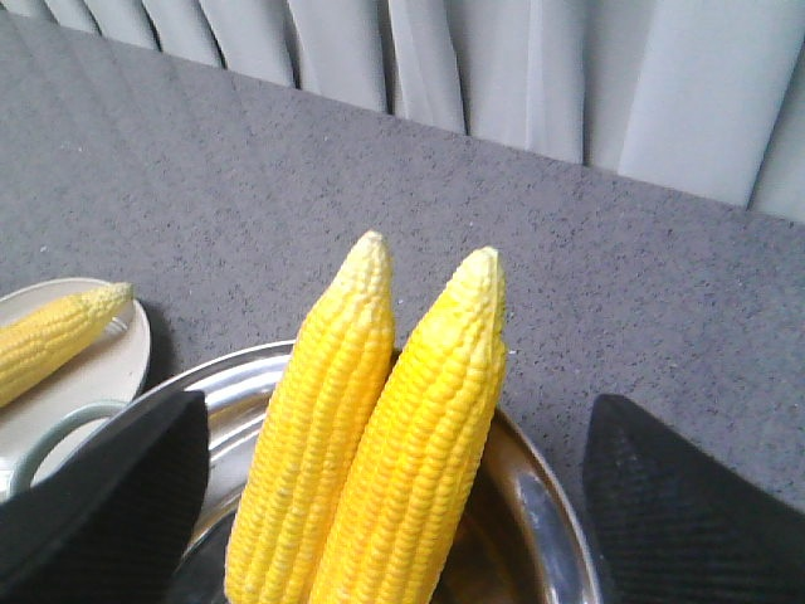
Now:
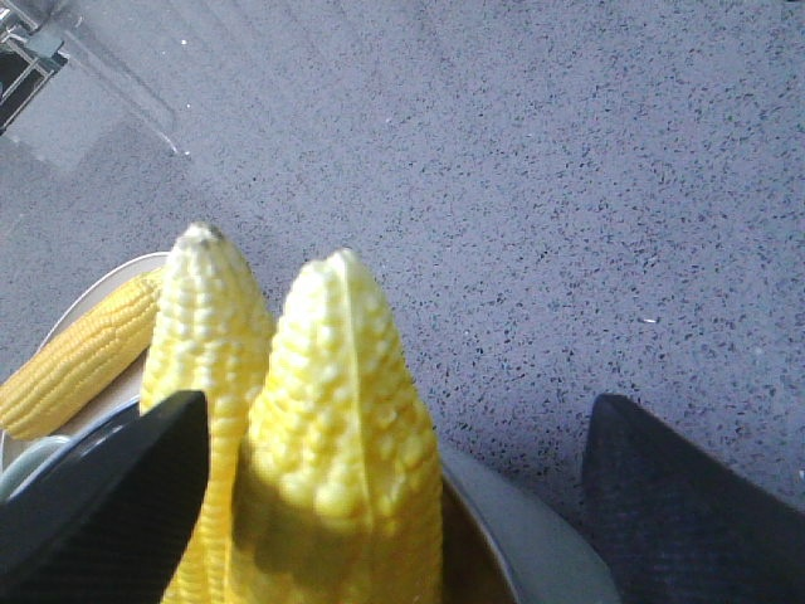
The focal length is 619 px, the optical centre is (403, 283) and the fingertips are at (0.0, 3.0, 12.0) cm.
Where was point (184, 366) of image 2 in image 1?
[357, 309]
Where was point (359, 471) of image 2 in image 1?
[489, 349]
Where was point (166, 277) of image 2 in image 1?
[355, 257]
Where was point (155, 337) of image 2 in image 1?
[333, 292]
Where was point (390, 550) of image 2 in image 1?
[492, 392]
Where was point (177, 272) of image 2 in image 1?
[366, 255]
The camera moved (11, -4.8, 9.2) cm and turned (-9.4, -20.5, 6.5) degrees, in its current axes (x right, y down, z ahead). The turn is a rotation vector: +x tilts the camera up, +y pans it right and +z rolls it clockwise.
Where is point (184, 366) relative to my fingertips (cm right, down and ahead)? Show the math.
Same point in image 1: (357, 309)
Lens distortion: small
Without the rotation = (357, 309) rotated by (9.4, 20.5, -6.5) degrees = (581, 197)
Disparity in x = 581 − 184 = 397 px
Pixels from centre = 581 − 403 = 178 px
Depth = (focal length × move right − pixels from centre × move ahead) ÷ disparity = (619 × 11 − 178 × 9.2) ÷ 397 = (6809 − 1637.6) ÷ 397 = 5171.4 ÷ 397 = 13.0 cm
Right of the camera = (x − centre x) × depth ÷ focal length = (184 − 403) × 13.0 ÷ 619 = -4.6 cm
Down from the camera = (y − centre y) × depth ÷ focal length = (366 − 283) × 13.0 ÷ 619 = 1.7 cm
Offset = (right, down, depth) − fingertips = (-4.6, 1.7, 13.0) − (0.0, 3.0, 12.0) = (-4.6, -1.3, 1.0) cm
If I closed now, would that point be between the fingertips? maybe
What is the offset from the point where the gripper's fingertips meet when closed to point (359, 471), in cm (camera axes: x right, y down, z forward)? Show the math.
Same point in image 1: (489, 349)
Lens distortion: small
Without the rotation = (489, 349) rotated by (9.4, 20.5, -6.5) degrees = (739, 223)
Disparity in x = 739 − 359 = 380 px
Pixels from centre = 739 − 403 = 336 px
Depth = (focal length × move right − pixels from centre × move ahead) ÷ disparity = (619 × 11 − 336 × 9.2) ÷ 380 = (6809 − 3091.2) ÷ 380 = 3717.8 ÷ 380 = 9.8 cm
Right of the camera = (x − centre x) × depth ÷ focal length = (359 − 403) × 9.8 ÷ 619 = -0.7 cm
Down from the camera = (y − centre y) × depth ÷ focal length = (471 − 283) × 9.8 ÷ 619 = 3.0 cm
Offset = (right, down, depth) − fingertips = (-0.7, 3.0, 9.8) − (0.0, 3.0, 12.0) = (-0.7, 0.0, -2.2) cm
If I closed now, would that point be between the fingertips? yes
